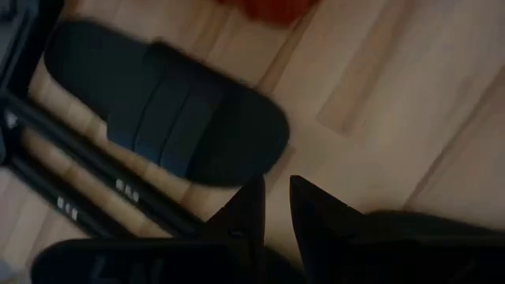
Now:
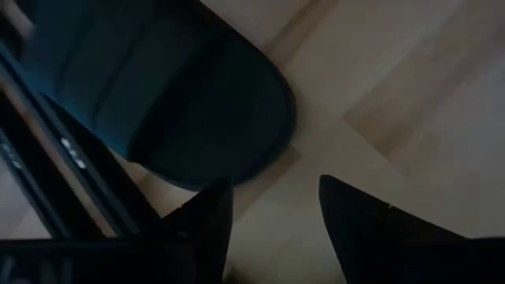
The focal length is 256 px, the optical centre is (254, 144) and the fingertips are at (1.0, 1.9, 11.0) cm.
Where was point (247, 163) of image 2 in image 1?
[262, 162]
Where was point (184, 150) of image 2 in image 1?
[217, 164]
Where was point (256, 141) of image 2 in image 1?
[265, 146]
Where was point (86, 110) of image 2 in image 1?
[155, 149]
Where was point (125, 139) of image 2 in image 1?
[185, 163]
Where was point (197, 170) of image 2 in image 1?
[229, 175]
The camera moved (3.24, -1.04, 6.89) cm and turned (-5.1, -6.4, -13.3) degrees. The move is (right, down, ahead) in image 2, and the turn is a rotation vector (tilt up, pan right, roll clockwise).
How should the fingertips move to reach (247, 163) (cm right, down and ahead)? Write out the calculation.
Same point in image 1: (262, 162)
Lens distortion: small
Corrected for the turn = (262, 162) rotated by (5.1, 6.4, 13.3) degrees = (289, 144)
Disparity in x = 289 - 247 = 42 px
Pixels from centre = 289 - 254 = 35 px
Depth = (focal length * move right - pixels from centre * move ahead) / disparity = (256 * 3.24 - 35 * 6.89) / 42 = (829.44 - 241.15) / 42 = 588.29 / 42 = 14.0 cm
Right of the camera = (x - centre x) * depth / focal length = (247 - 254) * 14.0 / 256 = -0.4 cm
Down from the camera = (y - centre y) * depth / focal length = (163 - 144) * 14.0 / 256 = 1.0 cm
From the fingertips = (right, down, depth) - fingertips = (-0.4, 1.0, 14.0) - (1.0, 1.9, 11.0) = (-1.4, -0.9, 3.0) cm
Between the fingers? no
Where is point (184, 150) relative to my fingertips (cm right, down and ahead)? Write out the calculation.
Same point in image 1: (217, 164)
Lens distortion: small
Corrected for the turn = (217, 164) rotated by (5.1, 6.4, 13.3) degrees = (245, 136)
Disparity in x = 245 - 184 = 61 px
Pixels from centre = 245 - 254 = -9 px
Depth = (focal length * move right - pixels from centre * move ahead) / disparity = (256 * 3.24 - (-9) * 6.89) / 61 = (829.44 - (-62.01)) / 61 = 891.45 / 61 = 14.6 cm
Right of the camera = (x - centre x) * depth / focal length = (184 - 254) * 14.6 / 256 = -4.0 cm
Down from the camera = (y - centre y) * depth / focal length = (150 - 144) * 14.6 / 256 = 0.3 cm
From the fingertips = (right, down, depth) - fingertips = (-4.0, 0.3, 14.6) - (1.0, 1.9, 11.0) = (-5.0, -1.6, 3.6) cm
Between the fingers? no
